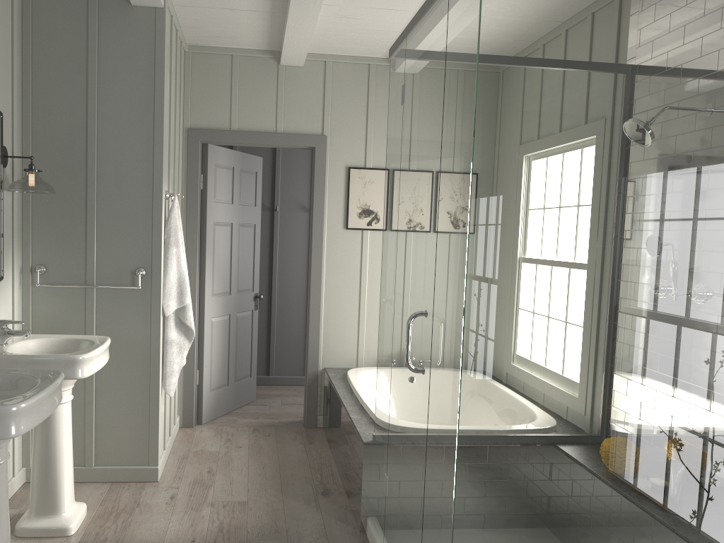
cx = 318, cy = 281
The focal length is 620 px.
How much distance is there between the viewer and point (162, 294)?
3.59m

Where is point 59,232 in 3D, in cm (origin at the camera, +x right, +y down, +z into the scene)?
(-144, -27, 348)

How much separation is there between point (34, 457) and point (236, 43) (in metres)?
2.97

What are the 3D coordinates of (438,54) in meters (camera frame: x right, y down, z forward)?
(0.42, -0.79, 2.17)

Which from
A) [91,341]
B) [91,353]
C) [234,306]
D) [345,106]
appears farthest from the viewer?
[234,306]

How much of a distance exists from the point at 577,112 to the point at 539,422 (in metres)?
0.92

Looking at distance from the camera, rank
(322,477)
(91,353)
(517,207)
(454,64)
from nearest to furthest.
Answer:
(517,207), (454,64), (91,353), (322,477)

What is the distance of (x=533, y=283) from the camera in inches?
72.8

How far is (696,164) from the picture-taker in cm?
187

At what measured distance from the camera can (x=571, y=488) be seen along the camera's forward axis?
1.92 m

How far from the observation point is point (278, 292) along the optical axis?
5.98 metres

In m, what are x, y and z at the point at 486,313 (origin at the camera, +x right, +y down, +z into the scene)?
(0.49, 0.10, 1.84)

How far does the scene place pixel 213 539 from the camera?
2987 mm

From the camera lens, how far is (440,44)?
2149 mm

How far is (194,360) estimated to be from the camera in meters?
4.62

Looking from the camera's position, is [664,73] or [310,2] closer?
[664,73]

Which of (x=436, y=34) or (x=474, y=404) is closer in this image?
(x=474, y=404)

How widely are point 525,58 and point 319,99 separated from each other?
293 centimetres

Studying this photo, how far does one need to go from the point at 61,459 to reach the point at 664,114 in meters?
2.87

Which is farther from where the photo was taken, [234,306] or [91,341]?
[234,306]

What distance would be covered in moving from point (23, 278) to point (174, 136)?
1.28 metres

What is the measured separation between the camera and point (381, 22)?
385 centimetres

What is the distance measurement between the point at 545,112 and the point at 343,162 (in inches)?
114
